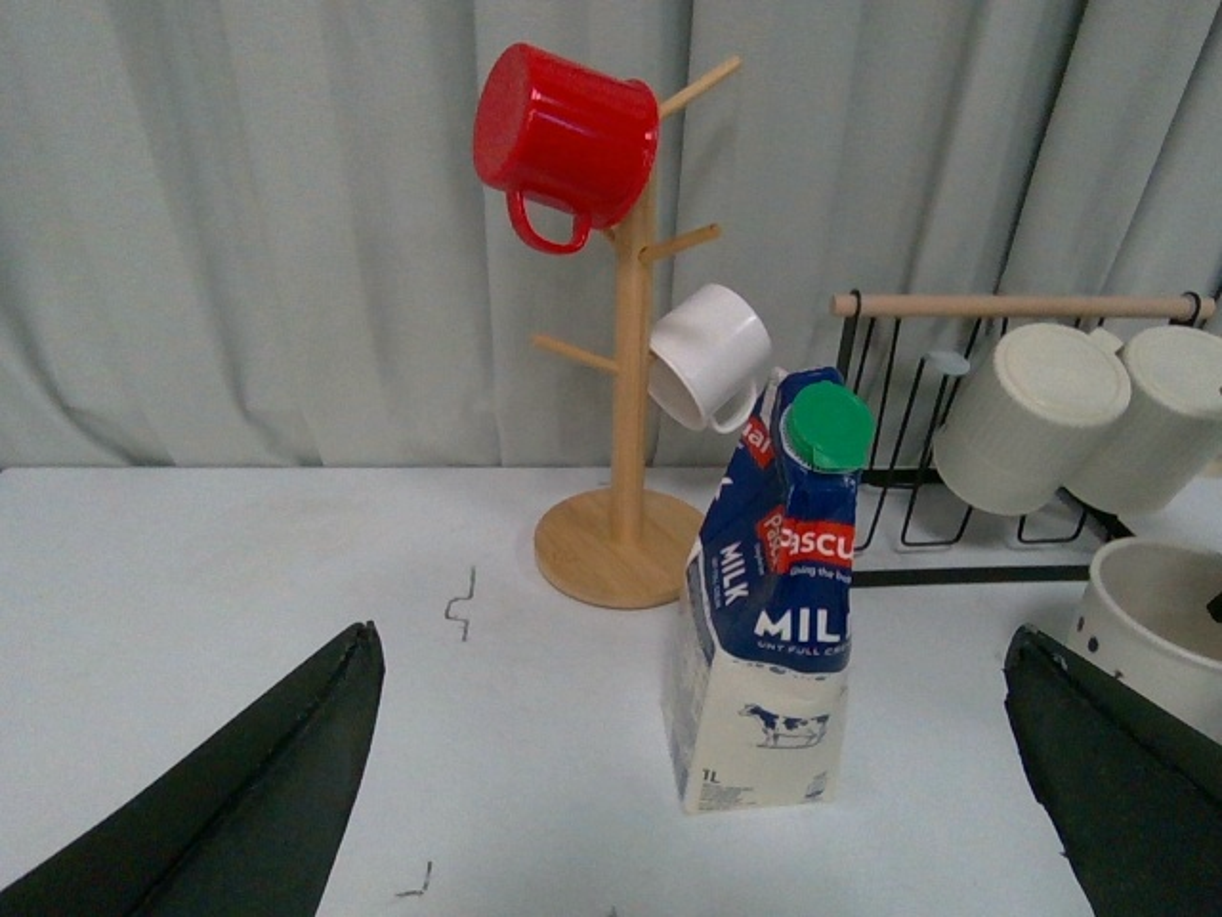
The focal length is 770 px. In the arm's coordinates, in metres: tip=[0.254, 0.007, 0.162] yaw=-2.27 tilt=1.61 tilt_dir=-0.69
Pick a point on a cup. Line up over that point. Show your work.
Cup: pixel (711, 344)
Going straight down, the gripper lands: below the image
Error right in the image ≈ 0.054 m
Error up in the image ≈ 0.364 m
Image right, in the arm's axes = (cos(yaw), sin(yaw)) = (cos(-2.27), sin(-2.27)) = (-0.644, -0.765)
Image up, in the arm's axes = (-sin(yaw), cos(yaw)) = (0.765, -0.644)
Move = error right × image right + error up × image up = 0.054 × (-0.644, -0.765) + 0.364 × (0.765, -0.644) = (0.244, -0.276) m
Goal = tip + move = (0.254, 0.007) + (0.244, -0.276) = (0.498, -0.269) m
Length of the move = √(0.244² + (-0.276)²) = 0.368 m
Lined up to begin with (within 0.02 m)? 0.368 ≥ 0.02, so no
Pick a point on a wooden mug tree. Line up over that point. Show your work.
Wooden mug tree: pixel (613, 545)
Going straight down, the gripper lands: below the image
Error right in the image ≈ 0.001 m
Error up in the image ≈ 0.361 m
Image right, in the arm's axes = (cos(yaw), sin(yaw)) = (cos(-2.27), sin(-2.27)) = (-0.644, -0.765)
Image up, in the arm's axes = (-sin(yaw), cos(yaw)) = (0.765, -0.644)
Move = error right × image right + error up × image up = 0.001 × (-0.644, -0.765) + 0.361 × (0.765, -0.644) = (0.276, -0.233) m
Goal = tip + move = (0.254, 0.007) + (0.276, -0.233) = (0.530, -0.226) m
Length of the move = √(0.276² + (-0.233)²) = 0.361 m
Lined up to begin with (within 0.02 m)? 0.361 ≥ 0.02, so no
